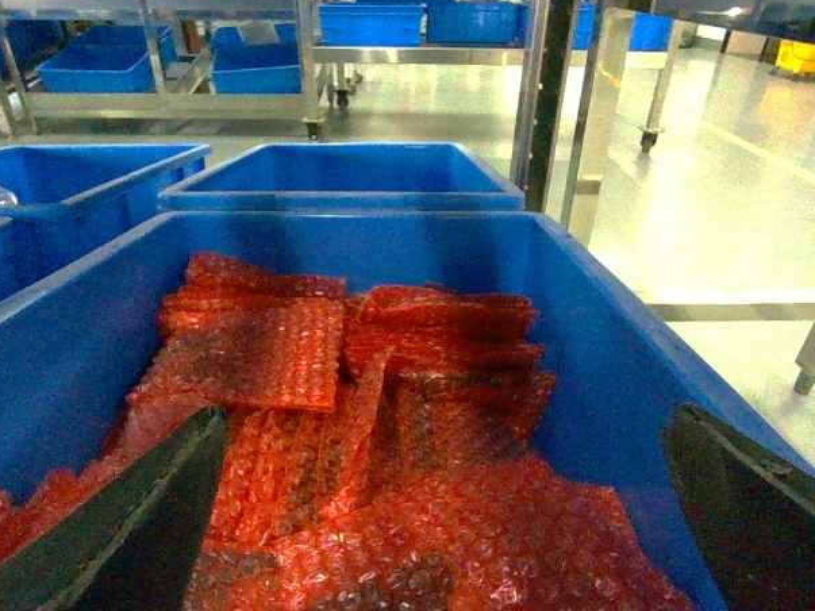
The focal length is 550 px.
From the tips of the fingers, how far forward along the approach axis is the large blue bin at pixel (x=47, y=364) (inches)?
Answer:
around 6.5 in
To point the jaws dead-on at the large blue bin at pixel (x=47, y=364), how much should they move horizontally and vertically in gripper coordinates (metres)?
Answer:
left: 0.206 m, down: 0.115 m
